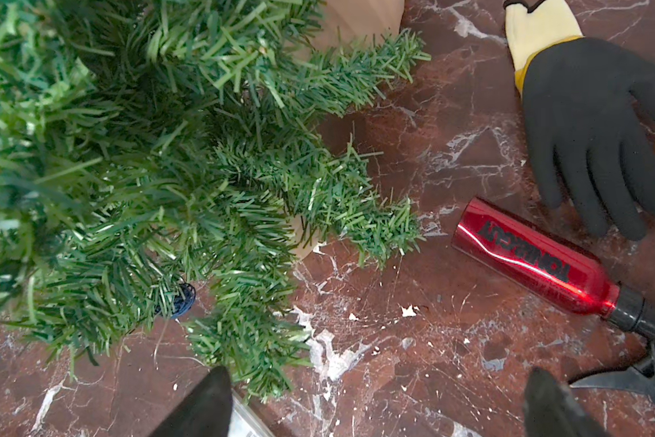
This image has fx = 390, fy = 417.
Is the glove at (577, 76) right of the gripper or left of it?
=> right
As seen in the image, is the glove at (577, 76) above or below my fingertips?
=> above
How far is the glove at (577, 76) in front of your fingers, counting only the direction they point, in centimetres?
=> 29.1 cm
